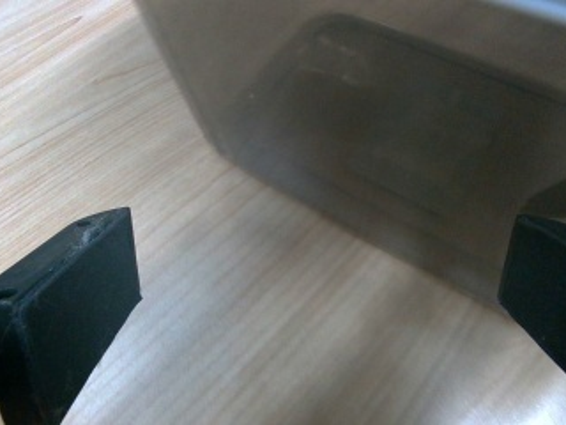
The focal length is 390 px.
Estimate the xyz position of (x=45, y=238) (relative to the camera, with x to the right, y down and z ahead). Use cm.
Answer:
(-10.5, 1.1, 16.8)

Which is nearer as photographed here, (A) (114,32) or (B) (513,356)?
(B) (513,356)

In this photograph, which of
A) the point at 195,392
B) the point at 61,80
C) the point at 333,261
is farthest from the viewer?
the point at 61,80

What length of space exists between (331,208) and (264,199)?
3.0 centimetres

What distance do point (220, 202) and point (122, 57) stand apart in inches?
4.58

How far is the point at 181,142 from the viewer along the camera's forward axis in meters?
0.189

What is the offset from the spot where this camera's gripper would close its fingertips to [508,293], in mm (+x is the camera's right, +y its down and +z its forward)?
(40, 10, -29)

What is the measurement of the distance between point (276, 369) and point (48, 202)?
0.128 metres

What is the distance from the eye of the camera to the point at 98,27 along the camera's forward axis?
23.4 centimetres

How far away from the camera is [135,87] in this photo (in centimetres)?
20.8

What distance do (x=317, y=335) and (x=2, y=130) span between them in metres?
0.190

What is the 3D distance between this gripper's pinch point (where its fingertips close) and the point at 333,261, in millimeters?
47

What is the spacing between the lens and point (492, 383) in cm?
13.4

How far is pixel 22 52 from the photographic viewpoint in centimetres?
22.7

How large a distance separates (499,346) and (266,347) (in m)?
0.085

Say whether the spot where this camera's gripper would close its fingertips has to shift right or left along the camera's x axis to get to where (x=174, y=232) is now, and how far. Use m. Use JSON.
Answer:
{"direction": "left", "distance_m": 0.057}

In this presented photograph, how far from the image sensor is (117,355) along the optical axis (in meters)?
0.144

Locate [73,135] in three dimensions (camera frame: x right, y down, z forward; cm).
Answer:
(-10.7, -3.9, 19.5)

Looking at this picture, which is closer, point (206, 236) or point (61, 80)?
point (206, 236)

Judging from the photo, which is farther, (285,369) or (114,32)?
(114,32)

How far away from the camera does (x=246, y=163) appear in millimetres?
175

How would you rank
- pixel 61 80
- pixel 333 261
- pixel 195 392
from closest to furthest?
pixel 195 392, pixel 333 261, pixel 61 80

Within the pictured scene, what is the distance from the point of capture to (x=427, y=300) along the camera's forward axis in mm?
148

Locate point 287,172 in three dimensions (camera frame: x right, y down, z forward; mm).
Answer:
(2, -17, 163)

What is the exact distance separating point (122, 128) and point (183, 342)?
0.372ft

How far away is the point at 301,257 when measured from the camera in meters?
0.158

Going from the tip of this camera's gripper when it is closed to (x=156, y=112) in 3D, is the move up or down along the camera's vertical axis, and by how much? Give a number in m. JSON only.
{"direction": "up", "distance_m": 0.059}
